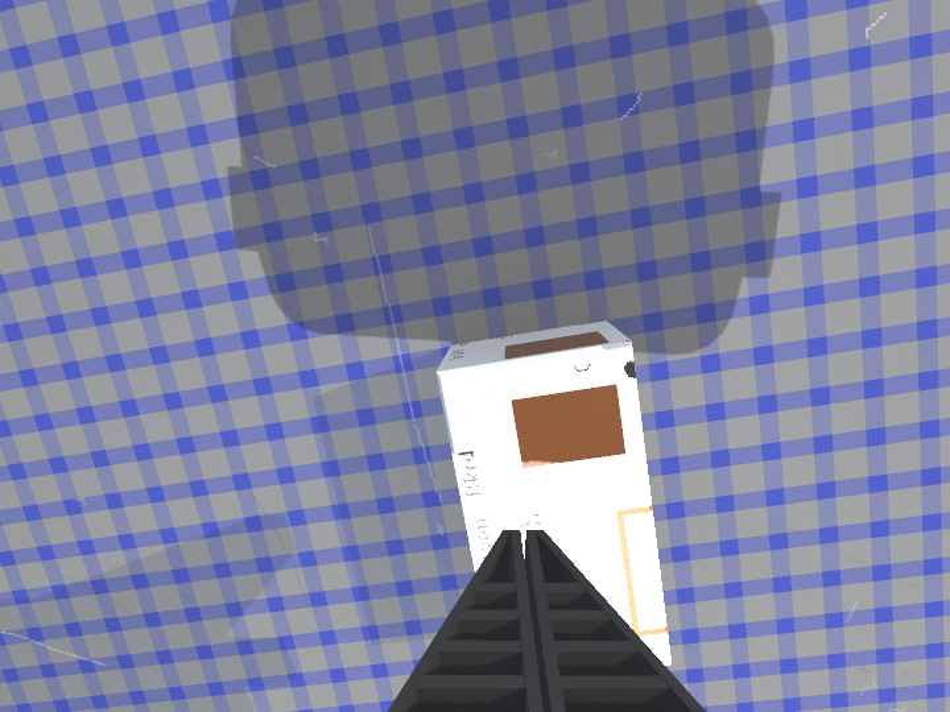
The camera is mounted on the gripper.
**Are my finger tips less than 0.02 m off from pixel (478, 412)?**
no

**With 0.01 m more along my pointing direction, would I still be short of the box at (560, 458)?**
yes

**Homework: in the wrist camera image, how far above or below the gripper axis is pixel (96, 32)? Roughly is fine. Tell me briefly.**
About 0.10 m up.

